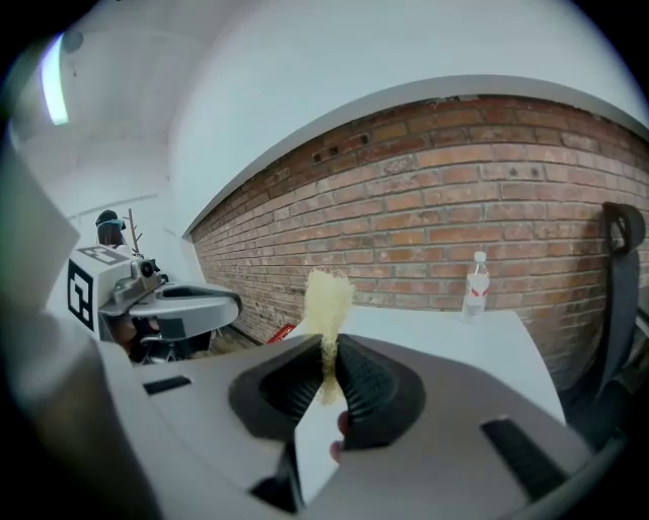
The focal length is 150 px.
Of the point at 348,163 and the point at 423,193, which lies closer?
the point at 423,193

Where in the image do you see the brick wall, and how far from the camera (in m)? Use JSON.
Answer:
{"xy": [456, 194], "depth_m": 0.358}

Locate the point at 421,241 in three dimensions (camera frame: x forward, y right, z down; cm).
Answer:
(45.6, 29.9, -6.8)

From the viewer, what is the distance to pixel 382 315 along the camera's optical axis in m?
0.558

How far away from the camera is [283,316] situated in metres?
1.005

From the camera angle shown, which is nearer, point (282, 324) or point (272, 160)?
point (272, 160)

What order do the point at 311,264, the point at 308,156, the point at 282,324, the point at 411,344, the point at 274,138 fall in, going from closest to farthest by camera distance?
the point at 411,344 → the point at 274,138 → the point at 308,156 → the point at 311,264 → the point at 282,324

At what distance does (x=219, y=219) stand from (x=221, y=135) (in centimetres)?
71.3

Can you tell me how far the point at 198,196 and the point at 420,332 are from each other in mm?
1568

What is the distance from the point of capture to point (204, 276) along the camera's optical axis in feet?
6.146

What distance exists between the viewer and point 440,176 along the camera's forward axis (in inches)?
14.37

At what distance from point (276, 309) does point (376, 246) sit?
2.730 feet

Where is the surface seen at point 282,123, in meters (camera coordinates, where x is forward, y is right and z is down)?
(0.399, -0.160, -0.466)

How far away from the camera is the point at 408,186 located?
0.423 metres

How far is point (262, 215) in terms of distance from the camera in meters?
0.801

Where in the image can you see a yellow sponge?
(327, 296)

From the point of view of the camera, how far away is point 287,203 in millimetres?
684

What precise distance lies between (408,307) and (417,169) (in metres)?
0.489

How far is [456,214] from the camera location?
1.235 ft
